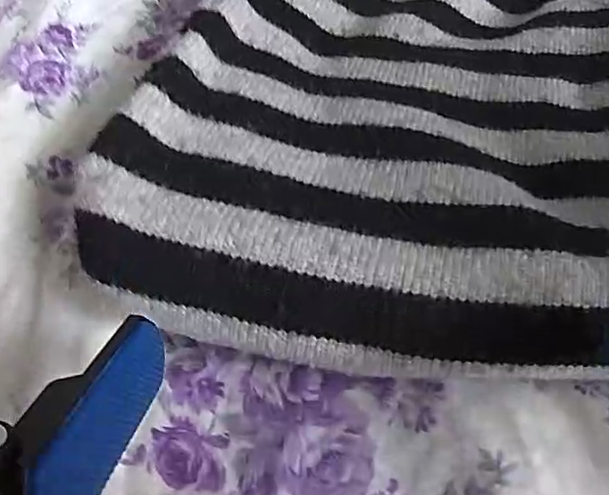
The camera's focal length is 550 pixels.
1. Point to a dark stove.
There isn't a dark stove in this view.
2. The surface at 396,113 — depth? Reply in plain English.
The camera sees the surface at 396,113 at a depth of 6.7 inches.
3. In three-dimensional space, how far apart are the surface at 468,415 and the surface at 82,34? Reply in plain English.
The distance separating the surface at 468,415 and the surface at 82,34 is roughly 8.6 inches.
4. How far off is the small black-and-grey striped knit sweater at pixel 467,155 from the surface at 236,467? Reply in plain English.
Measured in 3D, the distance from the surface at 236,467 to the small black-and-grey striped knit sweater at pixel 467,155 is 4.3 inches.
